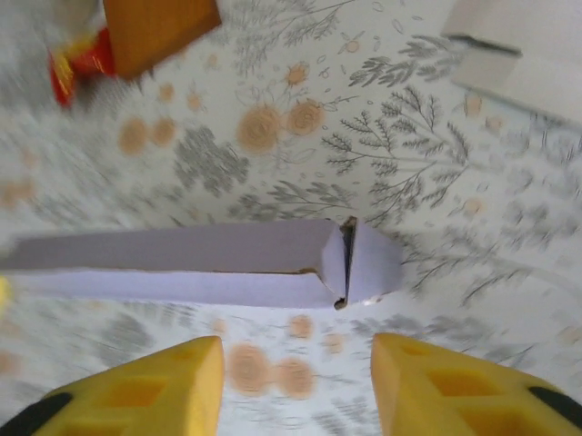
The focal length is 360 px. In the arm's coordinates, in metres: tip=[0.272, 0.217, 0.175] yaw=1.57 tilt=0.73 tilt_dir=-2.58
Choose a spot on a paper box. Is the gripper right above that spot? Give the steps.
Paper box: pixel (302, 262)
Where the gripper would land: (399, 304)
Gap right in the image ≈ -0.003 m
Gap up in the image ≈ 0.024 m
Image right, in the arm's axes = (cos(yaw), sin(yaw)) = (cos(1.57), sin(1.57)) = (0.001, 1.000)
Image up, in the arm's axes = (-sin(yaw), cos(yaw)) = (-1.000, 0.001)
Move = gap right × image right + gap up × image up = -0.003 × (0.001, 1.000) + 0.024 × (-1.000, 0.001) = (-0.024, -0.003) m
New position = tip + move = (0.272, 0.217) + (-0.024, -0.003) = (0.248, 0.214) m
Distance to move = √((-0.024)² + (-0.003)²) = 0.024 m
Lined up (within 0.02 m)? 0.024 ≥ 0.02, so no
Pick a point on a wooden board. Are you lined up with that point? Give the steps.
Wooden board: pixel (148, 29)
Where the gripper would land: (399, 304)
Gap right in the image ≈ -0.214 m
Gap up in the image ≈ 0.256 m
Image right, in the arm's axes = (cos(yaw), sin(yaw)) = (cos(1.57), sin(1.57)) = (0.001, 1.000)
Image up, in the arm's axes = (-sin(yaw), cos(yaw)) = (-1.000, 0.001)
Move = gap right × image right + gap up × image up = -0.214 × (0.001, 1.000) + 0.256 × (-1.000, 0.001) = (-0.256, -0.214) m
New position = tip + move = (0.272, 0.217) + (-0.256, -0.214) = (0.016, 0.003) m
Distance to move = √((-0.256)² + (-0.214)²) = 0.334 m
Lined up (within 0.02 m)? 0.334 ≥ 0.02, so no
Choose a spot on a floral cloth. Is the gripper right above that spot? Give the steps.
Floral cloth: pixel (300, 113)
Where the gripper would land: (399, 304)
Gap right in the image ≈ -0.067 m
Gap up in the image ≈ 0.148 m
Image right, in the arm's axes = (cos(yaw), sin(yaw)) = (cos(1.57), sin(1.57)) = (0.001, 1.000)
Image up, in the arm's axes = (-sin(yaw), cos(yaw)) = (-1.000, 0.001)
Move = gap right × image right + gap up × image up = -0.067 × (0.001, 1.000) + 0.148 × (-1.000, 0.001) = (-0.148, -0.067) m
New position = tip + move = (0.272, 0.217) + (-0.148, -0.067) = (0.124, 0.150) m
Distance to move = √((-0.148)² + (-0.067)²) = 0.162 m
Lined up (within 0.02 m)? 0.162 ≥ 0.02, so no
